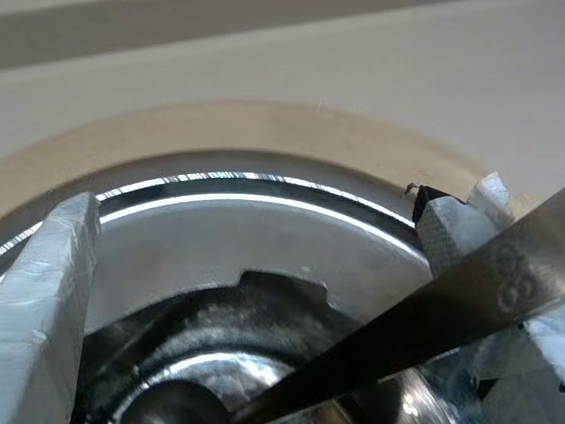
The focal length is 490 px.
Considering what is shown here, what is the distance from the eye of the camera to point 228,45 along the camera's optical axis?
0.21 meters

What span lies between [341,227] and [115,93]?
0.340 feet

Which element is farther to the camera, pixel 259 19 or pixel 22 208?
pixel 259 19

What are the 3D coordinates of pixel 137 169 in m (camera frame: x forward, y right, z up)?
(0.173, -0.053, 0.015)

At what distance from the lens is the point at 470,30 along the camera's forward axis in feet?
0.76

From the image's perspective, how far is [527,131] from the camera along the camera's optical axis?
0.676 ft

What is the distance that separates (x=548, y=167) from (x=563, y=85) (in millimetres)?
45

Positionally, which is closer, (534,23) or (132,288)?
(132,288)

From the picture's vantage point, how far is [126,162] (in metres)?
0.17

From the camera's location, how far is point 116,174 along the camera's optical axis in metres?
0.17

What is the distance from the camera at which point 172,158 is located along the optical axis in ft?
0.58

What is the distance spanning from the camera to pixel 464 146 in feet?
0.66

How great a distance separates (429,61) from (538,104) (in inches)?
1.82

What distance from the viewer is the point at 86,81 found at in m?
0.19

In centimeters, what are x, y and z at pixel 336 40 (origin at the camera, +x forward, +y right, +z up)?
(21.8, 2.2, 7.4)

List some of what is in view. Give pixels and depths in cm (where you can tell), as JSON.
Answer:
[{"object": "slanting ladle handle", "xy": [528, 270]}, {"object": "shiny lid", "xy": [219, 244], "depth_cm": 16.8}]
